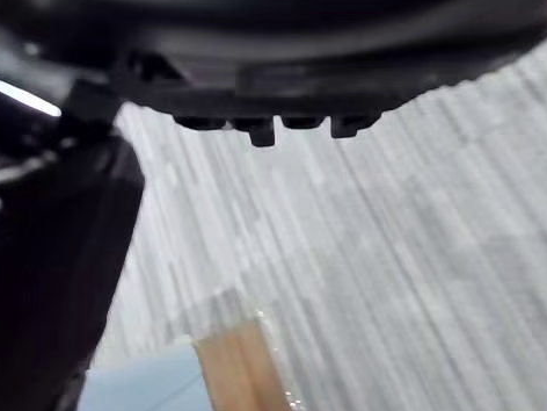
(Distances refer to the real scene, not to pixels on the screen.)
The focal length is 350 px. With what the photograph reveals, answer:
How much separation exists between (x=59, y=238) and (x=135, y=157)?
0.022 m

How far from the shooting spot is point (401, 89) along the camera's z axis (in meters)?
0.065

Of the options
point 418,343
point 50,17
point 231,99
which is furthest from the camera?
point 418,343

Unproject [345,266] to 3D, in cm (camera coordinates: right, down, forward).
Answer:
(16.5, 14.0, 83.3)

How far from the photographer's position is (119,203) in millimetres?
68

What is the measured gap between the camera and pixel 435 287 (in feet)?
2.400

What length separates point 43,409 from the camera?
0.076 m

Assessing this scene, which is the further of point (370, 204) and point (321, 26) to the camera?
point (370, 204)

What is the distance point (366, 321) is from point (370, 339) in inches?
1.52

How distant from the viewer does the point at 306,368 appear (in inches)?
34.63

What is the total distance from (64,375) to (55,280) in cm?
2.9

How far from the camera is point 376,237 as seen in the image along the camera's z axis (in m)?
0.797

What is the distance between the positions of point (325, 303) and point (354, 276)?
0.099m

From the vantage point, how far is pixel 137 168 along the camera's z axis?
72 millimetres

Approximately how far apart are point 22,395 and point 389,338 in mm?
806

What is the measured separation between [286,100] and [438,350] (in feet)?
2.590

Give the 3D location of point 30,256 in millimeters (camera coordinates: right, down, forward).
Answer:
(-40, 8, 55)

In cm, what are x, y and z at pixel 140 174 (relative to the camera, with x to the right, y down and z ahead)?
(-2.9, -0.7, 7.5)

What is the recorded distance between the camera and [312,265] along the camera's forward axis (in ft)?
2.893

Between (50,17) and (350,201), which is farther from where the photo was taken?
(350,201)

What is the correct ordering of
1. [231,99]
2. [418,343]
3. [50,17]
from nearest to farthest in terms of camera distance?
[50,17]
[231,99]
[418,343]

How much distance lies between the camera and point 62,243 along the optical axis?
0.194 feet

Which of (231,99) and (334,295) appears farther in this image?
(334,295)
